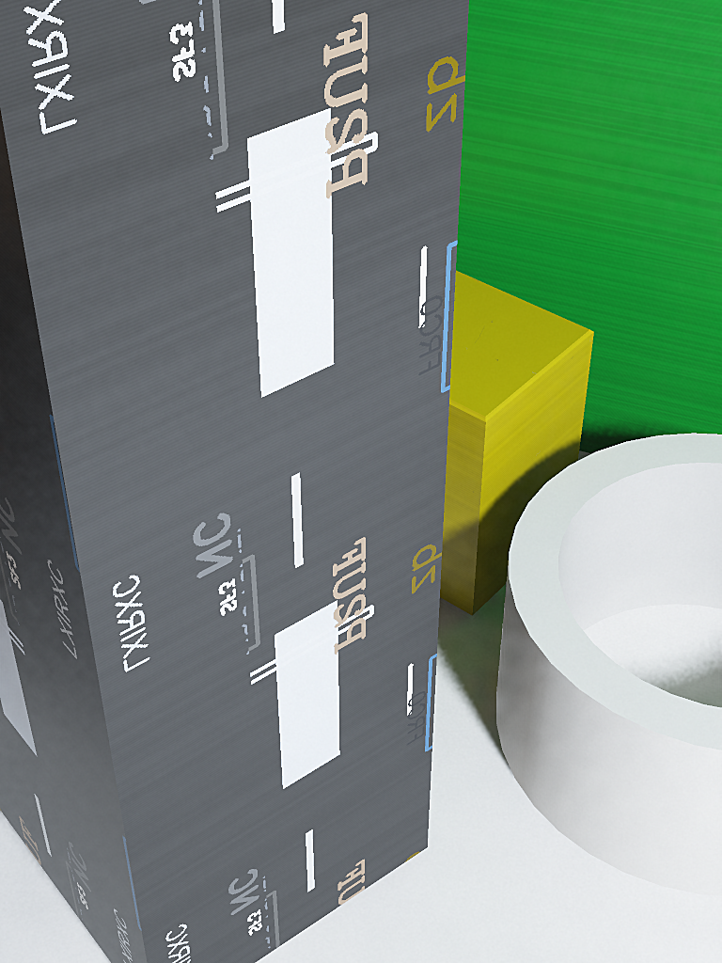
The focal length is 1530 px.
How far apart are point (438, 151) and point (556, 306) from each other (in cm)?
19.5

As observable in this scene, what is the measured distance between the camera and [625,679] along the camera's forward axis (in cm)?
31.0

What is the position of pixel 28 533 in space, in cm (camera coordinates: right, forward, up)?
(-5.1, 23.3, -0.8)

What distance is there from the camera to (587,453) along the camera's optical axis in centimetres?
43.7

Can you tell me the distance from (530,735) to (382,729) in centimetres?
5.1

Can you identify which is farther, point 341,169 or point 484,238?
point 484,238

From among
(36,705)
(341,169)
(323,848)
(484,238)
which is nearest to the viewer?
(341,169)

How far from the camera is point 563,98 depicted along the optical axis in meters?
0.371

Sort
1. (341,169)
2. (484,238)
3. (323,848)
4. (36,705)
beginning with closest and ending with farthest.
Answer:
(341,169), (36,705), (323,848), (484,238)

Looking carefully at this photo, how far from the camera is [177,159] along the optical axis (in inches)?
7.50

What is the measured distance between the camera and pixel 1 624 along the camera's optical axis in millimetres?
271

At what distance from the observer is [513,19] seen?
363mm

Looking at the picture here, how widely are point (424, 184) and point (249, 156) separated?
33 millimetres

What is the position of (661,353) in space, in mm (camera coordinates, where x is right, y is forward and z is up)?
(80, 406, 34)

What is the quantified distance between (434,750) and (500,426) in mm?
77

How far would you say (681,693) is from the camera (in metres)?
0.370

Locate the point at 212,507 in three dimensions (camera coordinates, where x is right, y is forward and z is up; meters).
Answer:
(-0.022, 0.230, -0.004)

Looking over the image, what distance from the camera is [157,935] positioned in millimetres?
285

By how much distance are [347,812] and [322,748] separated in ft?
0.082

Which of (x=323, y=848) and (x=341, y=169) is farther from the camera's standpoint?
(x=323, y=848)

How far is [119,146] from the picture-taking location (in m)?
0.184

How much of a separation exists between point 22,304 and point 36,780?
0.137m
